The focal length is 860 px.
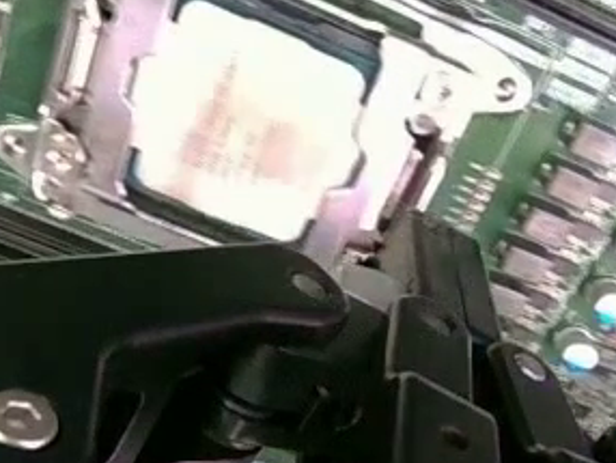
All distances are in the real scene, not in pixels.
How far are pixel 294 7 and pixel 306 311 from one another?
3.43 inches

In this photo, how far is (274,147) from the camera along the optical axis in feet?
0.60

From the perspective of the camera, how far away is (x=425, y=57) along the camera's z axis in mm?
174

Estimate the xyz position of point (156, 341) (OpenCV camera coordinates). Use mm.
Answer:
(-16, 12, 90)

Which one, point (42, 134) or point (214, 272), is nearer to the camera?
point (214, 272)

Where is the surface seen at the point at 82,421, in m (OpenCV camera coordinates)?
(-0.020, 0.017, 0.074)

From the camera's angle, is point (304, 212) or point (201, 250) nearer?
point (201, 250)

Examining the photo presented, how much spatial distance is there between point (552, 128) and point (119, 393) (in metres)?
0.12

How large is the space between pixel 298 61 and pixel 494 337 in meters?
0.08

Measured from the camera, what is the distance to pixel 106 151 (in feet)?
0.62

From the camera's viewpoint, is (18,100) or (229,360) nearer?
(229,360)

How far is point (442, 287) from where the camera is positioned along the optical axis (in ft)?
0.44

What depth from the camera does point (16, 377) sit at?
0.248 ft

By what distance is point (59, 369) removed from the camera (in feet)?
0.26

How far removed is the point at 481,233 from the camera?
0.20 metres

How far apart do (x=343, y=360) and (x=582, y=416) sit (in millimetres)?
127

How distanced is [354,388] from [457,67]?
9.0cm

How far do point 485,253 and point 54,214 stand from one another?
0.10m

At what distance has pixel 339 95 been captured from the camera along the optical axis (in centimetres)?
17.7

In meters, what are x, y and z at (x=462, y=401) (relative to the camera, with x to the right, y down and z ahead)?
(0.018, 0.020, 0.097)

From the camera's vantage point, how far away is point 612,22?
170 mm

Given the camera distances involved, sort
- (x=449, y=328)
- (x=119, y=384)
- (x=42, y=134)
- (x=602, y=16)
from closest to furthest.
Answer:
(x=119, y=384) < (x=449, y=328) < (x=602, y=16) < (x=42, y=134)

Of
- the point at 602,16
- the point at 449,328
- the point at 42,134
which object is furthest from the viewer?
the point at 42,134
